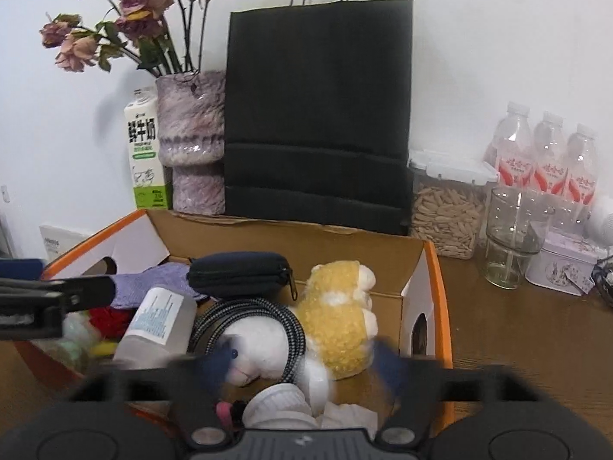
Q: In the frame, is the bottle at <509, 152> to the right or to the left of the yellow plush at <336, 316>?
A: Right.
Q: Is the yellow plush at <336, 316> closer to the camera than the box at <139, 239>? Answer closer if so, farther if not.
A: Closer.
Q: Is the width of the yellow plush at <336, 316> under 29mm?
A: Nope.
Q: which direction does the bottle at <509, 152> need to be dragged to reach the box at <139, 239>, right or left?
A: Left.
Q: The yellow plush at <336, 316> is the target. Which way does the black pouch at <230, 274> have to move in the image to reach it, right or left?
A: Right.
Q: Look at the yellow plush at <336, 316>. Is the bottle at <509, 152> farther from the camera than that, or closer?
A: Farther.
